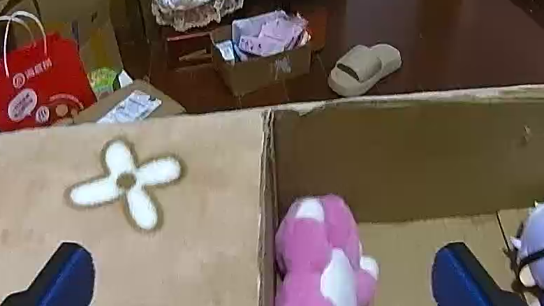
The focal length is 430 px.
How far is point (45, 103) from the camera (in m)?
0.82
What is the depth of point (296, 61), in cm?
110.8
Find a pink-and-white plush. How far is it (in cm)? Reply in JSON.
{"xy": [326, 286], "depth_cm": 20.6}
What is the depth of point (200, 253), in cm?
28.4
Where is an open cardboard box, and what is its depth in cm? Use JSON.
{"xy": [445, 153], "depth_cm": 24.7}
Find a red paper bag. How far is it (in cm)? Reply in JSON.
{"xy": [33, 83], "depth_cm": 78.1}
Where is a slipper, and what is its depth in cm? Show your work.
Pixel: (364, 69)
Edges: (350, 49), (375, 84)
Size in the image = √((375 - 350)² + (84 - 49)²) = 43 px
True size ≈ 11.2 cm
Distance from the camera = focal length · true size / size in the image = 430 · 11.2 / 43 = 112.0 cm
